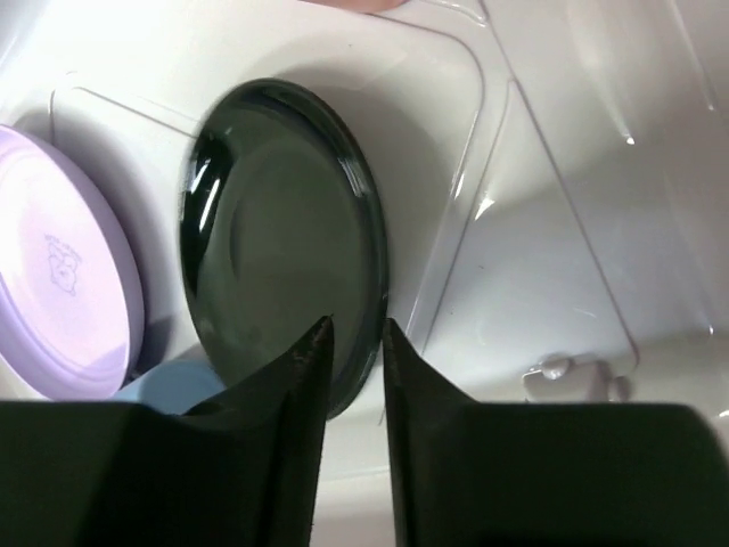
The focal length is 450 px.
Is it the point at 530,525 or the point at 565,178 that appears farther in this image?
the point at 565,178

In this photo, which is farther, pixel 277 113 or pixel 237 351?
pixel 237 351

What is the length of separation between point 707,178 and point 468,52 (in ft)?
0.294

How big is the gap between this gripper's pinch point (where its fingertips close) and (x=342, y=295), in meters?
0.050

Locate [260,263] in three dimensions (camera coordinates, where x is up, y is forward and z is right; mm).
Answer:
(3, 220, -56)

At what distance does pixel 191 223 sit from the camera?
0.229m

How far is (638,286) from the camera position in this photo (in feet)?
0.519

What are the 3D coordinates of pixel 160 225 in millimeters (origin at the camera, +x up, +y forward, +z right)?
(27, 264, -127)

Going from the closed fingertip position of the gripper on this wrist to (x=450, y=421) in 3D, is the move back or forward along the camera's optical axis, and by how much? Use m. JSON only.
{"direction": "back", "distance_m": 0.108}

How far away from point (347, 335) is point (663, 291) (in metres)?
0.123

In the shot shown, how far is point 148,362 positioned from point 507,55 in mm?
287

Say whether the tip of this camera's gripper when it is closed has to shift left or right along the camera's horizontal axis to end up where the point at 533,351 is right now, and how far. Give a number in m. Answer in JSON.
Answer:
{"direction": "right", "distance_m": 0.071}

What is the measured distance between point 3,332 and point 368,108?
35.4 centimetres

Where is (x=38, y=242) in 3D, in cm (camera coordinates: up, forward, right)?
(2.0, 32.2, -24.5)

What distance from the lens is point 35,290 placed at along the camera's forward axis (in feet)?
1.122

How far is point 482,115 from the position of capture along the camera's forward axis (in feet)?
0.548

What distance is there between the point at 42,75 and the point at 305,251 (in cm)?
22.2

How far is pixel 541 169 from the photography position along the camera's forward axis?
0.533ft

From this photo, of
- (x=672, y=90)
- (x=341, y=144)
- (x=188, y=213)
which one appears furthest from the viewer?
(x=188, y=213)

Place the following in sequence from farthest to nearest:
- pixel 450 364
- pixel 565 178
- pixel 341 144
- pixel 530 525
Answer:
pixel 450 364, pixel 341 144, pixel 565 178, pixel 530 525

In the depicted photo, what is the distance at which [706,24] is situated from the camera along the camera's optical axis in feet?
0.423

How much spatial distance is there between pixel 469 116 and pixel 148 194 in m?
0.193

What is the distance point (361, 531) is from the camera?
10.24 inches

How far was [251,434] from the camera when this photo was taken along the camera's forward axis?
0.063m

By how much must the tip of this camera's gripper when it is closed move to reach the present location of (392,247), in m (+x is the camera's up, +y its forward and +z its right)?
(0.029, 0.049, 0.014)

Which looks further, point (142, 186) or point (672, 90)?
point (142, 186)

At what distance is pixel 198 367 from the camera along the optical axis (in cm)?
25.9
